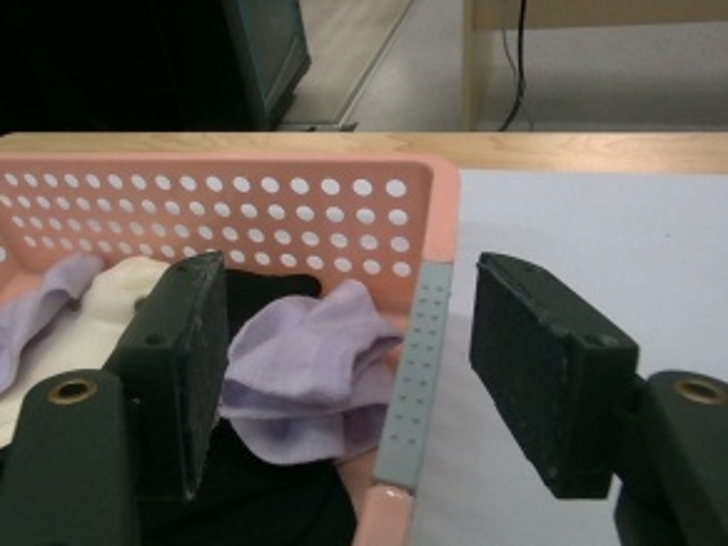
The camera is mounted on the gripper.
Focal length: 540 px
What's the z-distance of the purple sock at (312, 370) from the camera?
0.202 m

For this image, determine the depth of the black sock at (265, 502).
0.199 m

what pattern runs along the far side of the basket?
rows of round holes

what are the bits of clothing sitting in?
they're in a pink plastic basket.

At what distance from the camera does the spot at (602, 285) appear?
0.278 m

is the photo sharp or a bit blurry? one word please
blurry

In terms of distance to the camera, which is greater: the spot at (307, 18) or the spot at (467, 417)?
the spot at (307, 18)

